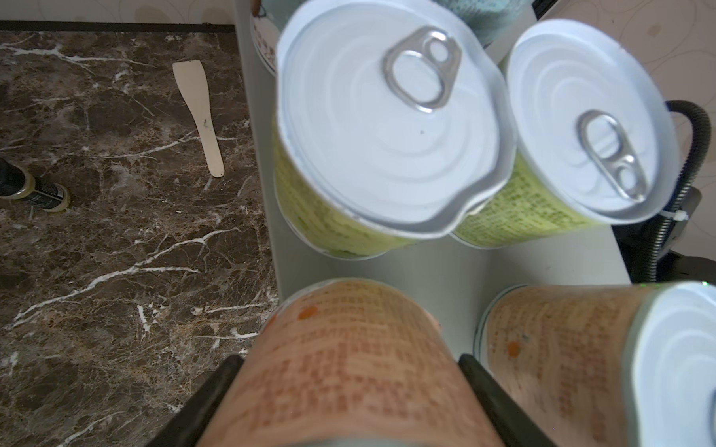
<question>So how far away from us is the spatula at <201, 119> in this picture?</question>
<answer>45.4 cm</answer>
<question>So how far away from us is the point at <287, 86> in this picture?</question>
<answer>6.7 cm</answer>
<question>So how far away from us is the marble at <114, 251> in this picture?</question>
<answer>38.5 cm</answer>
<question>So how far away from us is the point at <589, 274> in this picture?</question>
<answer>16.5 cm</answer>
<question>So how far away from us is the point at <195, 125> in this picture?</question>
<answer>45.3 cm</answer>
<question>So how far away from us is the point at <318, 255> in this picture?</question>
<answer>12.2 cm</answer>
